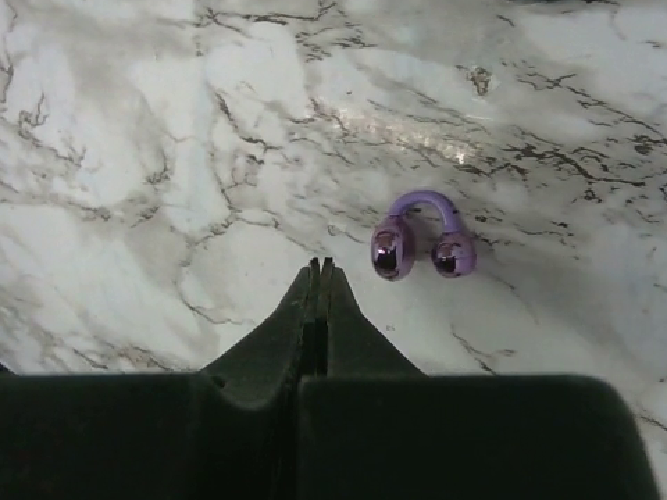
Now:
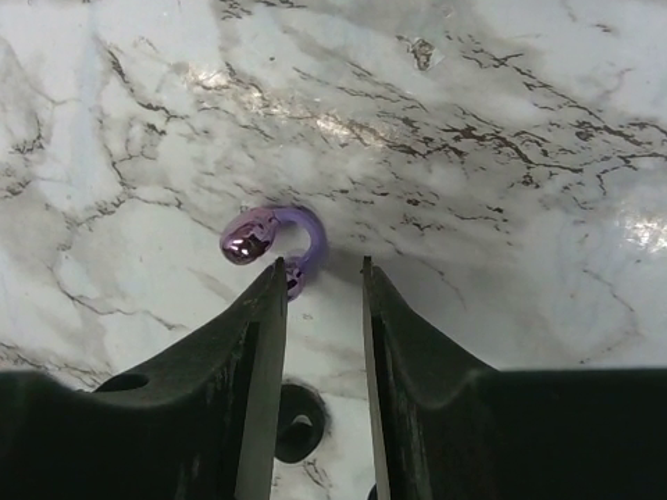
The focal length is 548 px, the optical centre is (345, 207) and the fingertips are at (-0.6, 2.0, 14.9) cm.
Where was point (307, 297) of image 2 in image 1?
[389, 309]
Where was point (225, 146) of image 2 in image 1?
[313, 172]
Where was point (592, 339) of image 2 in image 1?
out of view
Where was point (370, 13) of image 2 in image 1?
[431, 47]
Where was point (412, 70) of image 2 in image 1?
[472, 95]
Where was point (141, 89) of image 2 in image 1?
[243, 125]
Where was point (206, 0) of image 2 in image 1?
[293, 46]
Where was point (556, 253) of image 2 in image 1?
[624, 267]
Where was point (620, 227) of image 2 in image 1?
out of view
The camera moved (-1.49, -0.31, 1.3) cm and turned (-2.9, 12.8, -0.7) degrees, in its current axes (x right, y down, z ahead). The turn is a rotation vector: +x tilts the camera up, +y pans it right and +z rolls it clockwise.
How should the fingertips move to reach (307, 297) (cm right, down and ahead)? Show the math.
Match in image 1: (389, 309)
Lens distortion: small
Corrected for the turn = (389, 309) rotated by (2.9, -12.8, 0.7) degrees = (265, 281)
Shift in x = 265 − 307 = -42 px
Pixels from centre = 265 − 345 = -80 px
Depth = (focal length × move right − pixels from centre × move ahead) ÷ shift = (548 × (-1.49) − (-80) × 1.3) ÷ (-42) = (-816.52 − (-104)) ÷ (-42) = -712.52 ÷ (-42) = 17.0 cm
Right of the camera = (x − centre x) × depth ÷ focal length = (307 − 345) × 17.0 ÷ 548 = -1.2 cm
Down from the camera = (y − centre y) × depth ÷ focal length = (297 − 207) × 17.0 ÷ 548 = 2.8 cm
From the fingertips = (right, down, depth) − fingertips = (-1.2, 2.8, 17.0) − (-0.6, 2.0, 14.9) = (-0.6, 0.8, 2.1) cm
Between the fingers? no
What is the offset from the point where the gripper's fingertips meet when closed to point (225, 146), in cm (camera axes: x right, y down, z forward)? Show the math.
Match in image 1: (313, 172)
Lens distortion: small
Corrected for the turn = (313, 172) rotated by (2.9, -12.8, 0.7) degrees = (187, 141)
Shift in x = 187 − 225 = -38 px
Pixels from centre = 187 − 345 = -158 px
Depth = (focal length × move right − pixels from centre × move ahead) ÷ shift = (548 × (-1.49) − (-158) × 1.3) ÷ (-38) = (-816.52 − (-205.4)) ÷ (-38) = -611.12 ÷ (-38) = 16.1 cm
Right of the camera = (x − centre x) × depth ÷ focal length = (225 − 345) × 16.1 ÷ 548 = -3.5 cm
Down from the camera = (y − centre y) × depth ÷ focal length = (146 − 207) × 16.1 ÷ 548 = -1.8 cm
From the fingertips = (right, down, depth) − fingertips = (-3.5, -1.8, 16.1) − (-0.6, 2.0, 14.9) = (-2.9, -3.8, 1.2) cm
Between the fingers? no
